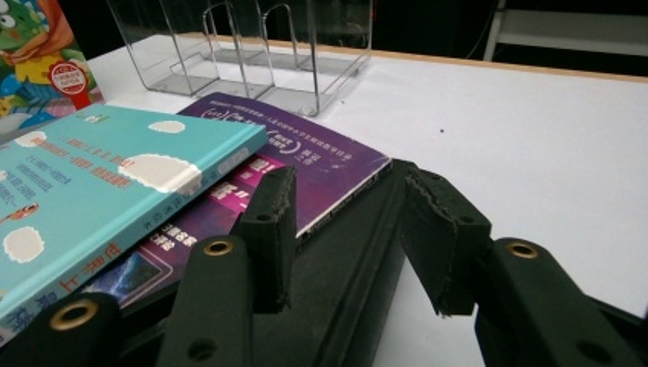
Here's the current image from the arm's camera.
**Question:** Judging from the image, how far is the black book at pixel (359, 259) from the point at (191, 60) in m?
**Answer:** 0.326 m

**Question:** Judging from the image, how far is the point at (573, 155) from the point at (81, 266) in m?
**Answer:** 0.310 m

**Question:** Judging from the image, how far is the point at (355, 113) from the point at (98, 150) in m?
**Answer:** 0.210 m

**Question:** Judging from the image, how far is the point at (31, 219) from the point at (414, 28) in m?
**Answer:** 1.866 m

**Question:** When you look at this picture and think about how far things are from the camera, which would you say is nearer, the point at (191, 60) or the black book at pixel (359, 259)?
**Answer:** The black book at pixel (359, 259)

**Question:** From where this photo was taken, how far away is the point at (573, 155) in m?
**Answer:** 0.247 m

**Question:** distance from camera to the point at (355, 113) in m?
**Answer:** 0.319 m

